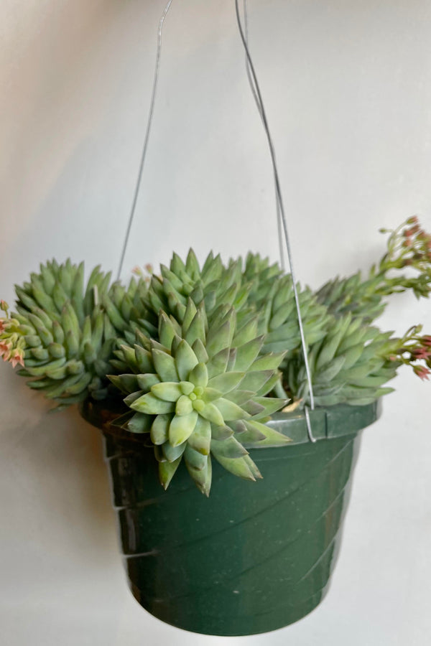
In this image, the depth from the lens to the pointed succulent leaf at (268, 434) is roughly 0.592 meters.
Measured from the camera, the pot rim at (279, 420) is 0.611 meters away.
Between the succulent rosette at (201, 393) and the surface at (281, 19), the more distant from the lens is the surface at (281, 19).
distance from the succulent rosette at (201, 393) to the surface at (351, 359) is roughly 0.140 meters
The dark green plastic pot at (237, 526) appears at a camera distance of 0.628 meters.
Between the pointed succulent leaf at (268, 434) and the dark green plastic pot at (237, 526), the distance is 0.079 meters.
